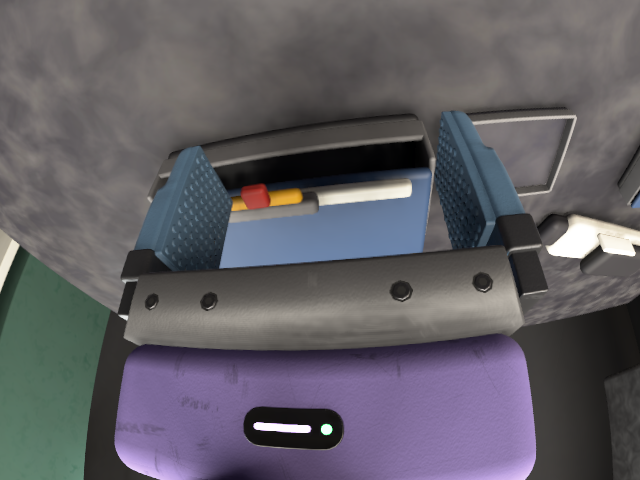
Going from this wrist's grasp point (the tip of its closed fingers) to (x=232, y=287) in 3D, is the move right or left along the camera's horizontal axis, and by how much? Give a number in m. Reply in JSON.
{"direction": "left", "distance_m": 0.021}

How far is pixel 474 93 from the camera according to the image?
170 millimetres

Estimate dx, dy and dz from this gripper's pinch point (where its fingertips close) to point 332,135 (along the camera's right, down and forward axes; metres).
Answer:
(0.006, -0.030, 0.057)

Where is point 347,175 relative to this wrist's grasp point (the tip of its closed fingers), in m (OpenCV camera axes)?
(0.014, -0.001, 0.040)

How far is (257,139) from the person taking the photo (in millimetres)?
199

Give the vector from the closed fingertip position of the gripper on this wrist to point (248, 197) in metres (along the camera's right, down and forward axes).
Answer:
(-0.034, 0.014, 0.014)

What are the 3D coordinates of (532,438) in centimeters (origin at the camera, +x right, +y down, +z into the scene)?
(4.0, 3.7, 4.2)

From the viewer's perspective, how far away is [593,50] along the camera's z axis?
0.123 m

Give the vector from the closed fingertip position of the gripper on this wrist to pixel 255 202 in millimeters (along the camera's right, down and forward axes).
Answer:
(-31, 16, 16)

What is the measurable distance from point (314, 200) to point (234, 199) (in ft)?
0.131

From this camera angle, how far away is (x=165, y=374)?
60 millimetres

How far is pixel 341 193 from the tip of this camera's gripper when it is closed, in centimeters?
3.7

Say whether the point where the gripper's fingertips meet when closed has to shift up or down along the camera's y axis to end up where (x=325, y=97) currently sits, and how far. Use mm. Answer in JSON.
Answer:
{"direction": "up", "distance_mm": 54}

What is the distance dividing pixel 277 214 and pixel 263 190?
2.4 centimetres

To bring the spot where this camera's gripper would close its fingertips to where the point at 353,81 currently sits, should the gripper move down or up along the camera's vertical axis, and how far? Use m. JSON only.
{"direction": "up", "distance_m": 0.061}

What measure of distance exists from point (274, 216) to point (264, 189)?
0.025m

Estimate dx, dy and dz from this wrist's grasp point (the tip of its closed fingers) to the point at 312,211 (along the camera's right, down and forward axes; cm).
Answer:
(-0.5, 1.9, 3.2)

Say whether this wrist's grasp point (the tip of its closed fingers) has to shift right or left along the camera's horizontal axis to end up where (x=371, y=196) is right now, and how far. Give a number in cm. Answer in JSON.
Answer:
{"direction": "right", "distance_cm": 2.6}

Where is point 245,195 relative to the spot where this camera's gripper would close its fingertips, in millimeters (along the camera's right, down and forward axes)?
(-35, 13, 13)

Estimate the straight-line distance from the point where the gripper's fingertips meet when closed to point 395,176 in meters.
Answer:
0.052
